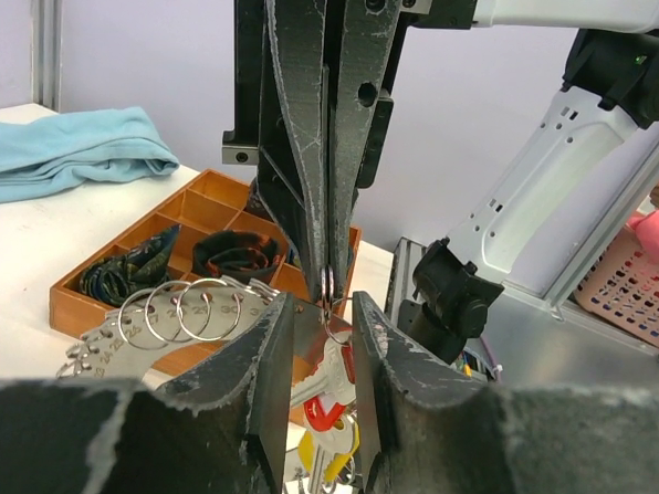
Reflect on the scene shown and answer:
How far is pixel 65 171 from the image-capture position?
1.866 ft

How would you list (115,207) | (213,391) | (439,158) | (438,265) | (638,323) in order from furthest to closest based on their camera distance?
(638,323), (439,158), (115,207), (438,265), (213,391)

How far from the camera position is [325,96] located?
0.536 feet

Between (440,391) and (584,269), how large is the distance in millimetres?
804

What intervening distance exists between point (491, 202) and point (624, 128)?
12.7 cm

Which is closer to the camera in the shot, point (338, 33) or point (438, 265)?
point (338, 33)

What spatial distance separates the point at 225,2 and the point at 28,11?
34.3cm

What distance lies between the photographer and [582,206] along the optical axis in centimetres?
71.4

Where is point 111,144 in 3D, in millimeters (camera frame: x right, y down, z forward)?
(-314, -148, 615)

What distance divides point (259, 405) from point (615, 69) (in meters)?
0.423

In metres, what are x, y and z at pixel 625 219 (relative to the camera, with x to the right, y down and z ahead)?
(0.483, -0.045, 0.699)

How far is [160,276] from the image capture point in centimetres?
41.0

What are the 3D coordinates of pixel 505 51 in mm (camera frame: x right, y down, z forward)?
(260, -289, 631)

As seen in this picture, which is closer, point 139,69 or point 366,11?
point 366,11

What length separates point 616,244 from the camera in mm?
738

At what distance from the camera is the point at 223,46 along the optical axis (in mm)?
709

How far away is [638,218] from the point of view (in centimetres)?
70.9

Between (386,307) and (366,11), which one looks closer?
(366,11)

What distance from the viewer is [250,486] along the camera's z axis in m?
0.068

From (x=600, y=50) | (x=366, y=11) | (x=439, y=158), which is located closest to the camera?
(x=366, y=11)

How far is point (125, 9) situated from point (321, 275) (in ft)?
2.529

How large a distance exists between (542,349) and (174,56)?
76.4cm

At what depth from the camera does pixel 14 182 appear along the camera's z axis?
1.730 feet
